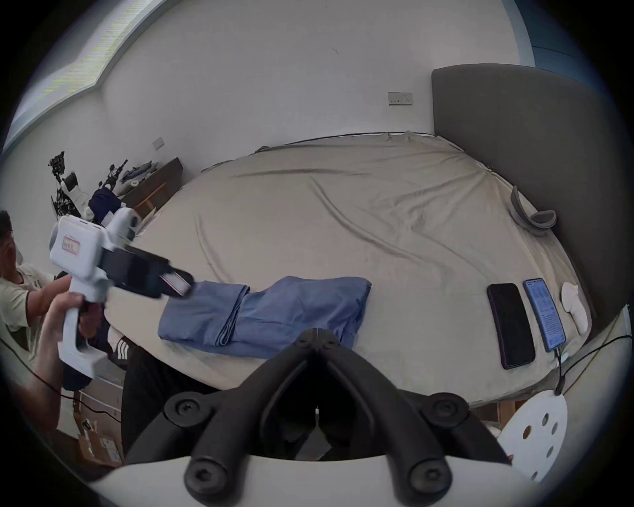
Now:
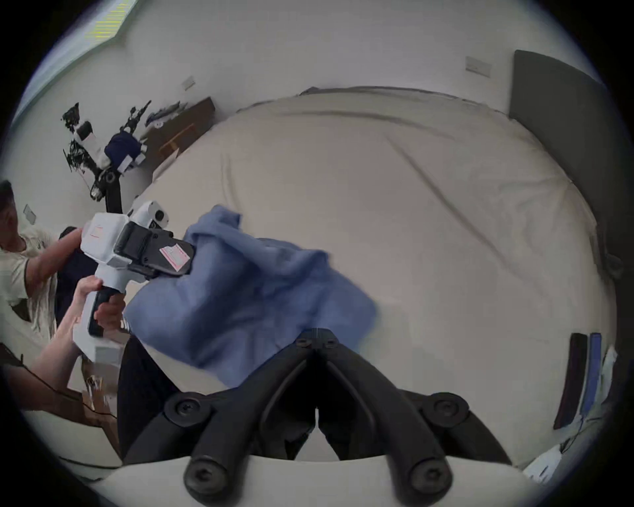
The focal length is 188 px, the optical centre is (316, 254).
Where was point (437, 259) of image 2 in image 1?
[333, 259]
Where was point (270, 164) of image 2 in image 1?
[231, 219]
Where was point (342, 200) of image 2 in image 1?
[276, 237]
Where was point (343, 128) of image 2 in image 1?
[282, 184]
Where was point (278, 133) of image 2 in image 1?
[236, 193]
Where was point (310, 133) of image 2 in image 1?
[259, 191]
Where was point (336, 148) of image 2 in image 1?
[276, 201]
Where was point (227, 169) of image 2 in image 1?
[199, 224]
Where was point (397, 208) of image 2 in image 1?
[310, 235]
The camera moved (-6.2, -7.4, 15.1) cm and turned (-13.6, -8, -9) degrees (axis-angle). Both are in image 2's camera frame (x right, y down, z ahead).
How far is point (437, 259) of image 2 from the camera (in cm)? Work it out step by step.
In image 1: (333, 259)
Lens distortion: too large to triangulate
Estimated depth ≈ 20.6 cm
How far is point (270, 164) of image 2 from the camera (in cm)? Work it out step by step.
In image 1: (231, 219)
Lens distortion: too large to triangulate
Estimated depth ≈ 41.6 cm
